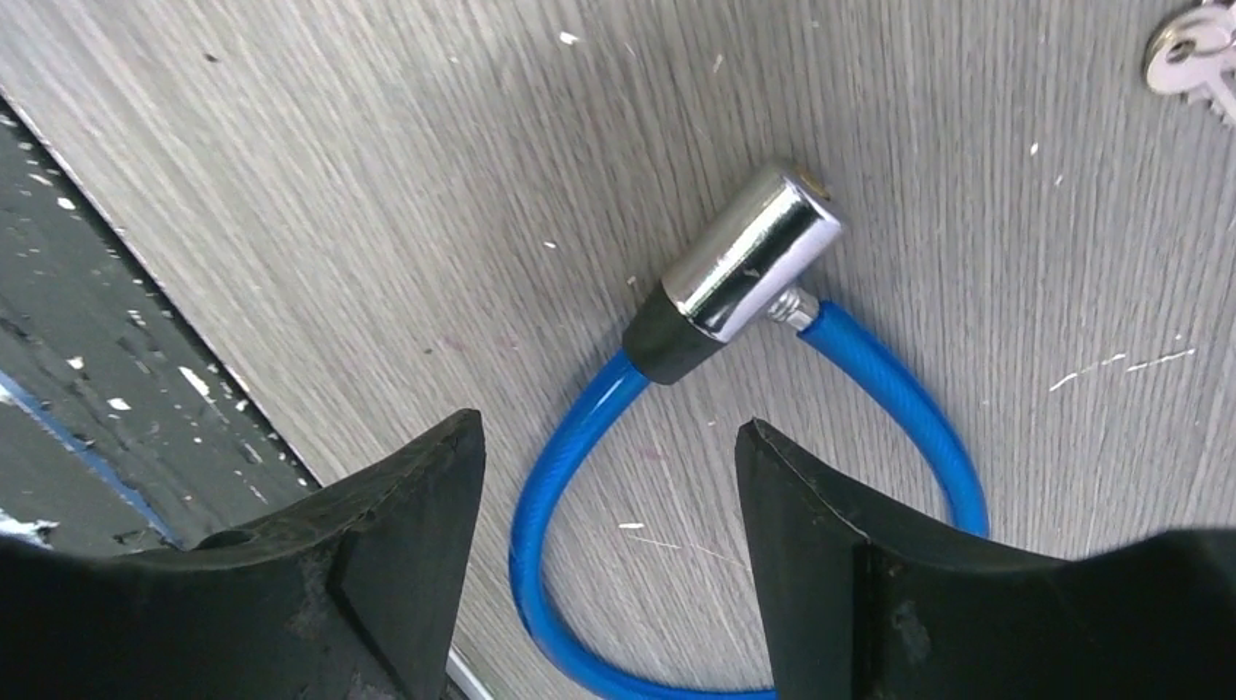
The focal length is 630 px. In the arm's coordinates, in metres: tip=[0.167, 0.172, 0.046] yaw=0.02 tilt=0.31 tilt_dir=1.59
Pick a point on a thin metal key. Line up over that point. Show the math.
Thin metal key: pixel (1191, 51)
Spot straight below the gripper: (611, 340)
Gap right in the picture ≈ 0.126 m
Gap up in the picture ≈ 0.078 m
Picture right, in the arm's axes = (cos(yaw), sin(yaw)) = (cos(0.02), sin(0.02)) = (1.000, 0.020)
Picture up, in the arm's axes = (-sin(yaw), cos(yaw)) = (-0.020, 1.000)
Move = gap right × picture right + gap up × picture up = 0.126 × (1.000, 0.020) + 0.078 × (-0.020, 1.000) = (0.124, 0.081) m
New position = tip + move = (0.167, 0.172) + (0.124, 0.081) = (0.291, 0.253) m
Length of the move = √(0.124² + 0.081²) = 0.148 m
Lined up to begin with (within 0.02 m)? 0.148 ≥ 0.02, so no
